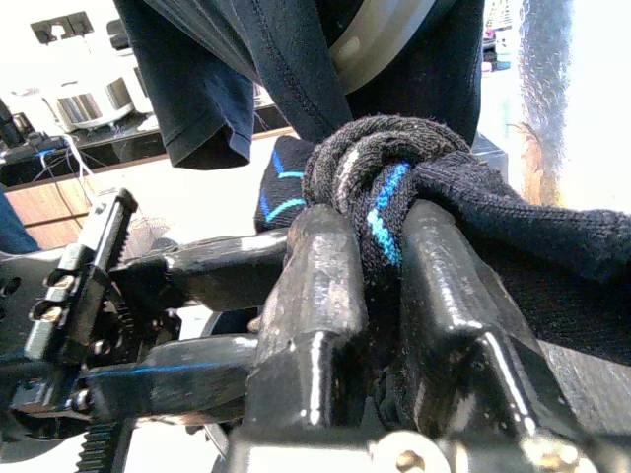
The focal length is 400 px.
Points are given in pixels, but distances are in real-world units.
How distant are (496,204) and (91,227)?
126 millimetres

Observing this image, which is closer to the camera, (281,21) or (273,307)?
(273,307)

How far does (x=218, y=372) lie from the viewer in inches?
4.20

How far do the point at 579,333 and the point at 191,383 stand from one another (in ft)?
0.306

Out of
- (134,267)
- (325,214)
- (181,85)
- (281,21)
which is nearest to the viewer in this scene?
(325,214)

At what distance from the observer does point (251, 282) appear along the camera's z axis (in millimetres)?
129

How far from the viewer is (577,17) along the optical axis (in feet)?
0.505

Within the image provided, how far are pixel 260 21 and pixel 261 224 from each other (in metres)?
0.121

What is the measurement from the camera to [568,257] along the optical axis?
0.242ft

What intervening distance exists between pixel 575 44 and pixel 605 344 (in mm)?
131

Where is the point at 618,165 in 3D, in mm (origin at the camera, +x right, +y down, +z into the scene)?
(109, -24, 141)

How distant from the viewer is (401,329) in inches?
3.09

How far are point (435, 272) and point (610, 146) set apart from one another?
0.127 metres

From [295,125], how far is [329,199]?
0.147 meters

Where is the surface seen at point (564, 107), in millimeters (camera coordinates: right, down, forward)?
(110, -54, 174)

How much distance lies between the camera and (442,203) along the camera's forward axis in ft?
0.286

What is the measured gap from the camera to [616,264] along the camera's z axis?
0.214 feet

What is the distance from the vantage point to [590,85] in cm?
15.1

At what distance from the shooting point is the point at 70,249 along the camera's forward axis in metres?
0.119

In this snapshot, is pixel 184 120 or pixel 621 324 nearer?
pixel 621 324

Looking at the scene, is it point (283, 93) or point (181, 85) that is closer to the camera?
point (283, 93)

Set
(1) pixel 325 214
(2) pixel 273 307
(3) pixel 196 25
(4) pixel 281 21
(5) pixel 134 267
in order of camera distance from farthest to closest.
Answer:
(3) pixel 196 25 > (4) pixel 281 21 > (5) pixel 134 267 > (1) pixel 325 214 > (2) pixel 273 307

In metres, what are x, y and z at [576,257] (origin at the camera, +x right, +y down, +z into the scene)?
(0.047, 0.005, 0.071)
